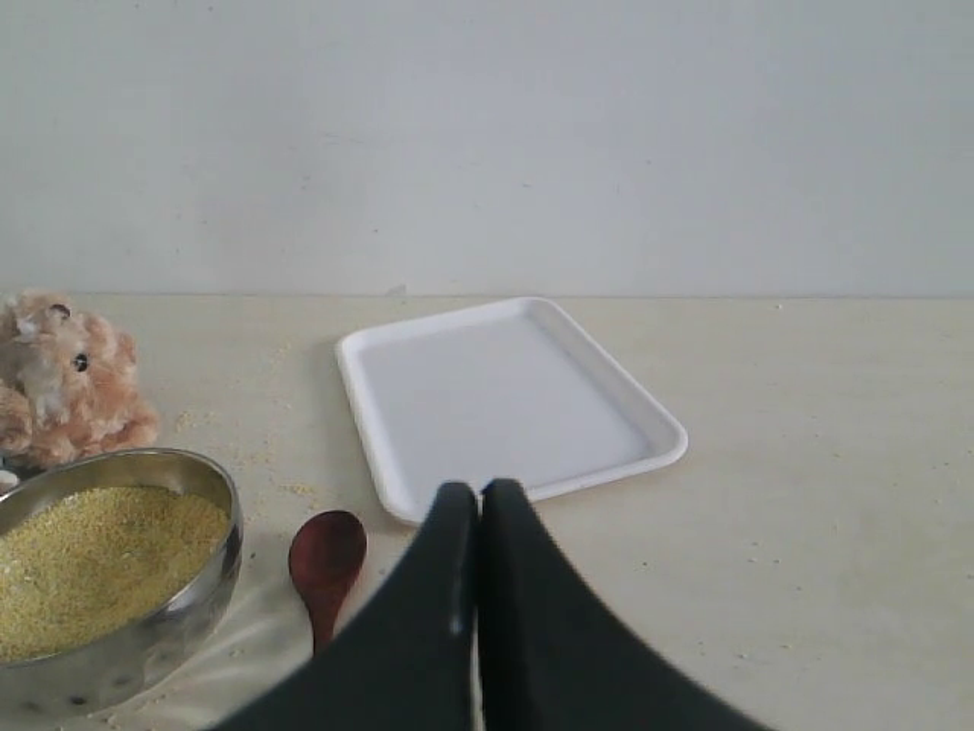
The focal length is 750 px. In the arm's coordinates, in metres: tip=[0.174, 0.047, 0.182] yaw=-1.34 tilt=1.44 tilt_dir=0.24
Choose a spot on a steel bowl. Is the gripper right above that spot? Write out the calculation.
Steel bowl: at (85, 678)
Going straight down, the gripper lands: below the picture
Gap right in the picture ≈ -0.168 m
Gap up in the picture ≈ 0.108 m
Picture right, in the arm's axes = (cos(yaw), sin(yaw)) = (cos(-1.34), sin(-1.34)) = (0.229, -0.973)
Picture up, in the arm's axes = (-sin(yaw), cos(yaw)) = (0.973, 0.229)
Move = gap right · picture right + gap up · picture up = -0.168 · (0.229, -0.973) + 0.108 · (0.973, 0.229) = (0.067, 0.188) m
New position = tip + move = (0.174, 0.047) + (0.067, 0.188) = (0.241, 0.235) m
Length of the move = √(0.067² + 0.188²) = 0.200 m
Lined up (within 0.02 m)? 0.200 ≥ 0.02, so no
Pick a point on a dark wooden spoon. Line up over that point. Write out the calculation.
Dark wooden spoon: at (326, 556)
Going straight down, the gripper lands: below the picture
Gap right in the picture ≈ -0.099 m
Gap up in the picture ≈ 0.209 m
Picture right, in the arm's axes = (cos(yaw), sin(yaw)) = (cos(-1.34), sin(-1.34)) = (0.229, -0.973)
Picture up, in the arm's axes = (-sin(yaw), cos(yaw)) = (0.973, 0.229)
Move = gap right · picture right + gap up · picture up = -0.099 · (0.229, -0.973) + 0.209 · (0.973, 0.229) = (0.181, 0.144) m
New position = tip + move = (0.174, 0.047) + (0.181, 0.144) = (0.355, 0.191) m
Length of the move = √(0.181² + 0.144²) = 0.231 m
Lined up to begin with (within 0.02 m)? 0.231 ≥ 0.02, so no
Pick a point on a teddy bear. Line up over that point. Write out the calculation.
Teddy bear: at (72, 404)
Going straight down, the gripper lands: below the picture
Gap right in the picture ≈ -0.245 m
Gap up in the picture ≈ 0.276 m
Picture right, in the arm's axes = (cos(yaw), sin(yaw)) = (cos(-1.34), sin(-1.34)) = (0.229, -0.973)
Picture up, in the arm's axes = (-sin(yaw), cos(yaw)) = (0.973, 0.229)
Move = gap right · picture right + gap up · picture up = -0.245 · (0.229, -0.973) + 0.276 · (0.973, 0.229) = (0.212, 0.302) m
New position = tip + move = (0.174, 0.047) + (0.212, 0.302) = (0.386, 0.349) m
Length of the move = √(0.212² + 0.302²) = 0.369 m
Lined up to begin with (within 0.02 m)? 0.369 ≥ 0.02, so no
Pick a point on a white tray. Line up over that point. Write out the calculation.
White tray: at (478, 395)
Going straight down, the gripper lands: below the picture
Gap right in the picture ≈ -0.018 m
Gap up in the picture ≈ 0.375 m
Picture right, in the arm's axes = (cos(yaw), sin(yaw)) = (cos(-1.34), sin(-1.34)) = (0.229, -0.973)
Picture up, in the arm's axes = (-sin(yaw), cos(yaw)) = (0.973, 0.229)
Move = gap right · picture right + gap up · picture up = -0.018 · (0.229, -0.973) + 0.375 · (0.973, 0.229) = (0.361, 0.103) m
New position = tip + move = (0.174, 0.047) + (0.361, 0.103) = (0.535, 0.150) m
Length of the move = √(0.361² + 0.103²) = 0.375 m
Lined up to begin with (within 0.02 m)? 0.375 ≥ 0.02, so no
